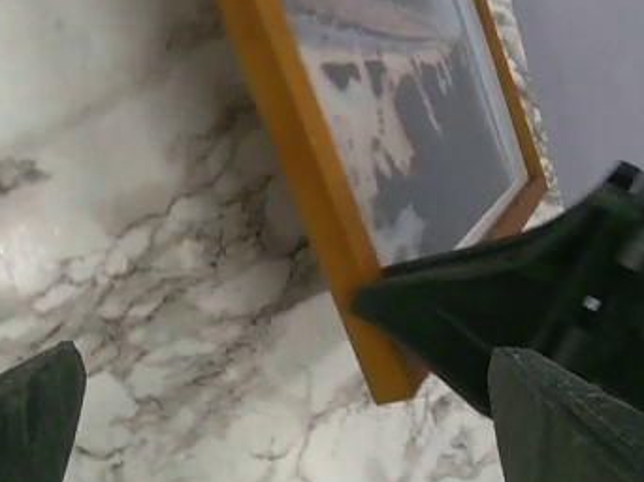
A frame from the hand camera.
What's the camera depth reading for point <172, 6>, in millimeters? Return JSON.
Answer: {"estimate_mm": 441}
200 mm: is point <2, 228> farther than that from the camera? Return JSON.
Answer: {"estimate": true}
Roughly how far is point <2, 228> from point <32, 16> in the actual scene, in millimeters? Return JSON.
Answer: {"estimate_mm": 112}
Estimate the distance from the camera to point <296, 360>. Give it in millimeters. Return JSON.
Answer: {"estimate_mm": 462}
Is point <32, 16> in front of point <255, 243>, as seen from the camera? Return JSON.
Answer: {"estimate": true}
